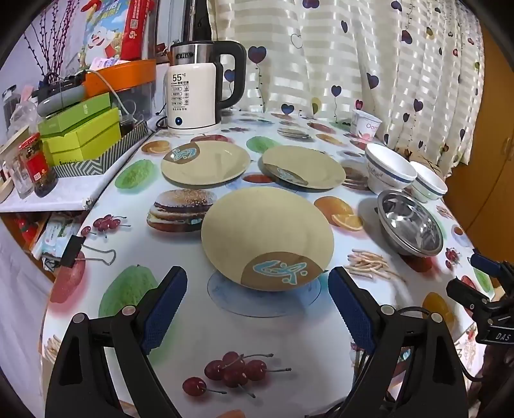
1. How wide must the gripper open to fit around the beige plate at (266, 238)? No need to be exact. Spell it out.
One hundred forty-seven millimetres.
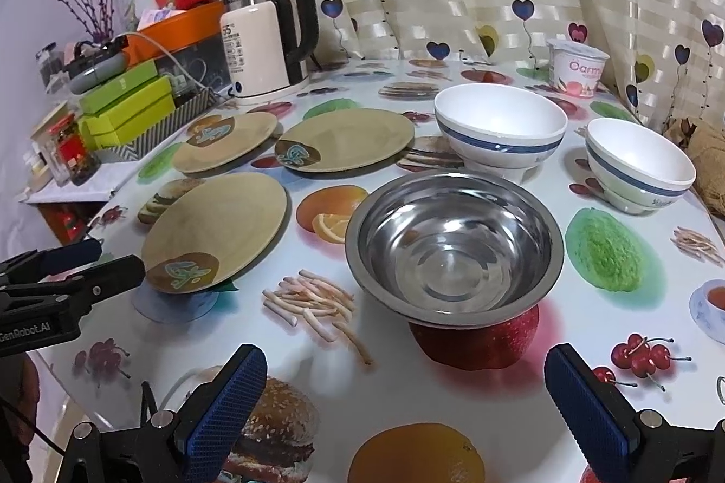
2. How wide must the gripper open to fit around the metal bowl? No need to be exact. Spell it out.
One hundred twenty-seven millimetres.
